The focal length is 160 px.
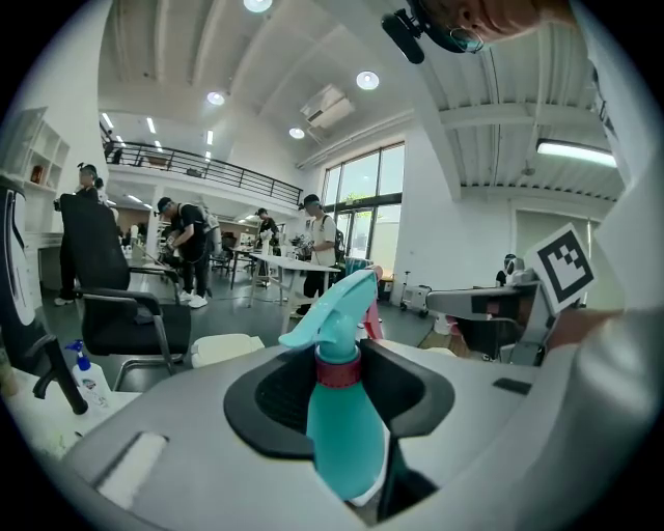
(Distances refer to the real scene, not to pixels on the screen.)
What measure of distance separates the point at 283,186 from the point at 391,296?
573.9 centimetres

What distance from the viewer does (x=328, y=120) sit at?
4.03 meters

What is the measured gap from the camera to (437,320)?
7.095 ft

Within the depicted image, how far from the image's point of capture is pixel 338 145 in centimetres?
449.9

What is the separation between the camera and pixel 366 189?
445.6cm

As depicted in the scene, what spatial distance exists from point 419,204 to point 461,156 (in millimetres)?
1494

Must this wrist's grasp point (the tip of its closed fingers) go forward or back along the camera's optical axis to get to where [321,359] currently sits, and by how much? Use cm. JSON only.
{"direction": "back", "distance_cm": 2.0}

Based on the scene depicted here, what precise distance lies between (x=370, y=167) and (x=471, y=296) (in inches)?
210.05

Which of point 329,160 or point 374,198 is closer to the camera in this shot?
point 374,198

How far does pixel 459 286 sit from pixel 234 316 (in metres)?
3.65

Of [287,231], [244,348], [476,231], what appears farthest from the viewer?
[287,231]

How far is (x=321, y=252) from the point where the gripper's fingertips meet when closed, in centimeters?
176.5

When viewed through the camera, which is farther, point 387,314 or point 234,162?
point 234,162

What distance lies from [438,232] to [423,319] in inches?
69.15

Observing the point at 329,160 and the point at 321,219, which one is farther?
the point at 329,160

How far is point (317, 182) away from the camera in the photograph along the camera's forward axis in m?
5.67

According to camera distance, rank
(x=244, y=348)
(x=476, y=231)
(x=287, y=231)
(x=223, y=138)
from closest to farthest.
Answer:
(x=244, y=348), (x=476, y=231), (x=223, y=138), (x=287, y=231)

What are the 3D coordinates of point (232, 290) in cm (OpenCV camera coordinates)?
(-176.1, 47.2, 244.1)

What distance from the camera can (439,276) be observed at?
278.6 centimetres

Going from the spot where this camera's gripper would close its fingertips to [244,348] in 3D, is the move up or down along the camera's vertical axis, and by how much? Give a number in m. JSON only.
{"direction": "down", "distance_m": 0.325}

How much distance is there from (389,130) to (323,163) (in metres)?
2.75

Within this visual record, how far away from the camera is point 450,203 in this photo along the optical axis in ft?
8.62

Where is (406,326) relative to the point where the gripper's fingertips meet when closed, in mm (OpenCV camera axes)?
(1103, 908, 2088)

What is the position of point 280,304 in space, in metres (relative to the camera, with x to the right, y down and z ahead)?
(-0.815, 0.621, 2.289)

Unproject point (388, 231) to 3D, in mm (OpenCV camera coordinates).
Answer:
(1421, -839, 3916)

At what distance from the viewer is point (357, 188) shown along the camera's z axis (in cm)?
471.4

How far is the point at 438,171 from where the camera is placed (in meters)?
2.77
